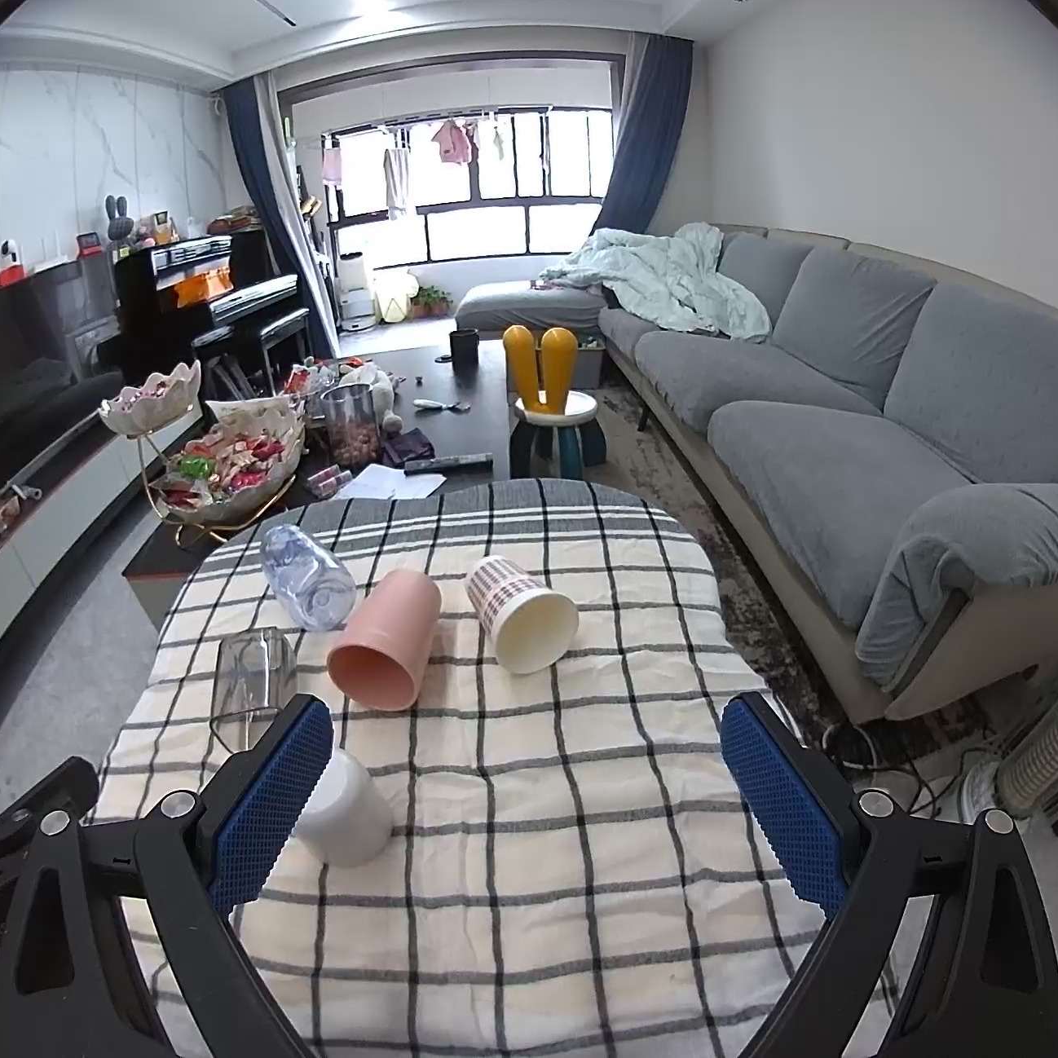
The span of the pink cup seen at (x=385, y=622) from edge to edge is 6.4 centimetres.
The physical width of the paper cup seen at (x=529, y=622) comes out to 6.1 centimetres.
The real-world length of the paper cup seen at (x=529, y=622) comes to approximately 10.0 centimetres.
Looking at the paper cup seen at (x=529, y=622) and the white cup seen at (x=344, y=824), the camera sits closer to the white cup.
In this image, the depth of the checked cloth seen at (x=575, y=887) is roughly 25.9 centimetres.
